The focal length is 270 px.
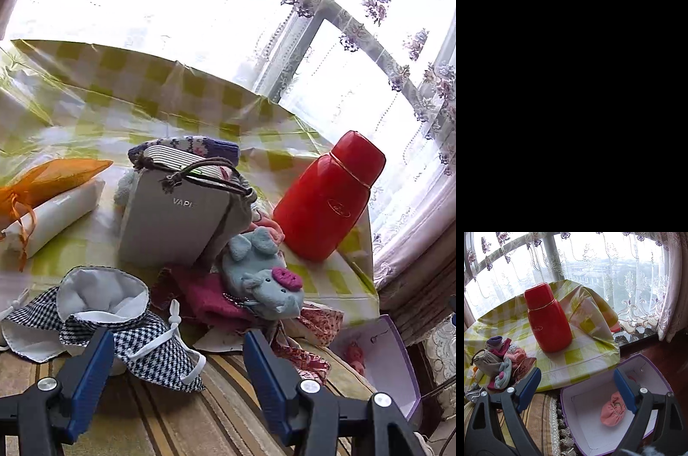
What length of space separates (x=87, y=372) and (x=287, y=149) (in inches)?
26.32

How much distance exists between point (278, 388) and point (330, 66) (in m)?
0.935

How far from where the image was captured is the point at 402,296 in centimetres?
149.4

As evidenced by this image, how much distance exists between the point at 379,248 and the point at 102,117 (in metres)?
1.465

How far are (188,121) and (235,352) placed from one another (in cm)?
56.1

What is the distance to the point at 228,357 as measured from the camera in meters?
0.231

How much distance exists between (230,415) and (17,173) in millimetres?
386

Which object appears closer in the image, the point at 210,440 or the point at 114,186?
the point at 210,440

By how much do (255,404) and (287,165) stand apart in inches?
21.92

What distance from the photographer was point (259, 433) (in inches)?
5.35

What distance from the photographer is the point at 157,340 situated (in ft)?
0.472

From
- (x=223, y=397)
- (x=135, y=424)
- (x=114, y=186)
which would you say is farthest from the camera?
(x=114, y=186)

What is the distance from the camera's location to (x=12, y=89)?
309 millimetres

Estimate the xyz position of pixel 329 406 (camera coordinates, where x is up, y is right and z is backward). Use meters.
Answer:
(-0.051, 0.033, -0.062)

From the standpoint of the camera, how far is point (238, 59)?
2.151ft

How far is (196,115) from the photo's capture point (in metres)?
0.642

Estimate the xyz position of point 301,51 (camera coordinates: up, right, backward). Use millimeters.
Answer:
(567, 264, -697)

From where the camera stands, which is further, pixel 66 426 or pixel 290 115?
pixel 290 115

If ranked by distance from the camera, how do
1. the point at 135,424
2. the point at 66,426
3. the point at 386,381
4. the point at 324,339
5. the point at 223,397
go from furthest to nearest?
the point at 386,381 > the point at 324,339 > the point at 223,397 > the point at 135,424 > the point at 66,426

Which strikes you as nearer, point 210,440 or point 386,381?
point 210,440

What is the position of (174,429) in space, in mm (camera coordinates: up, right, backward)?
(-119, -27, -122)

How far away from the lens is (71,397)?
5.6 centimetres

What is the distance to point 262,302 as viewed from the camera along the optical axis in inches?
9.76
